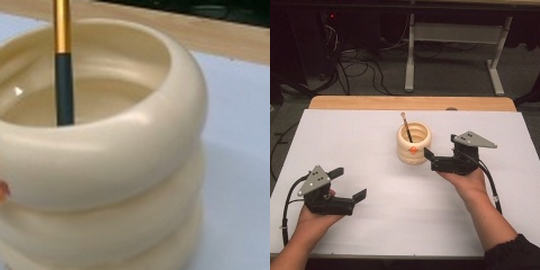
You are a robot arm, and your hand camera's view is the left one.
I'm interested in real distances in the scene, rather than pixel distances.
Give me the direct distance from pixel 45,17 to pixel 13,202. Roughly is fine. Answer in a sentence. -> In the real scene, pixel 45,17 and pixel 13,202 are separated by 367 millimetres, point to point.
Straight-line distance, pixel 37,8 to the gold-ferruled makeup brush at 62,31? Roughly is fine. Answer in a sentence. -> The real-world distance between pixel 37,8 and the gold-ferruled makeup brush at 62,31 is approximately 331 millimetres.
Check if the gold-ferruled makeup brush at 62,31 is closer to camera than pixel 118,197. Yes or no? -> No.
